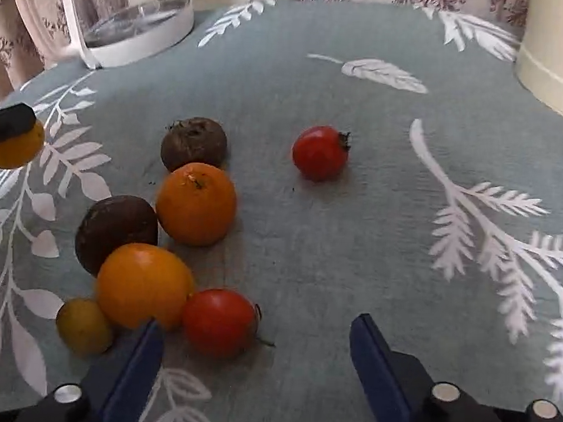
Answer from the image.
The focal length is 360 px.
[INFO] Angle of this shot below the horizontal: 48°
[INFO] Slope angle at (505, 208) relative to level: 0°
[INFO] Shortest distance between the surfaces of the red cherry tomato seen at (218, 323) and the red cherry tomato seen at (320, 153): 8 centimeters
